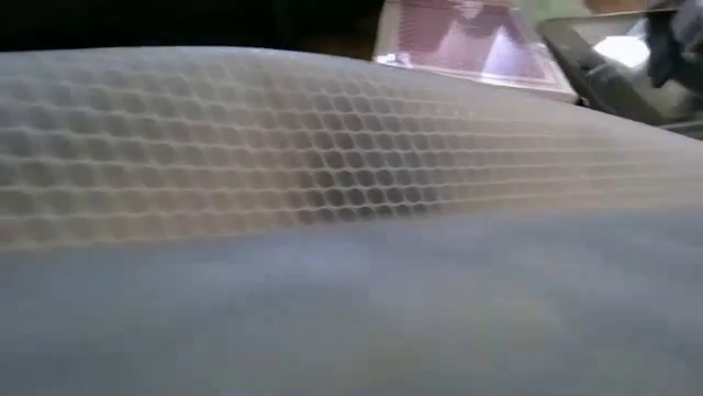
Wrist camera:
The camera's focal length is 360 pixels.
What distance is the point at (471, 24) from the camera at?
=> Around 180 mm
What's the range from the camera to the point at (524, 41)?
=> Around 174 mm
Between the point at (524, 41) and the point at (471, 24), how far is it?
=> Around 27 mm
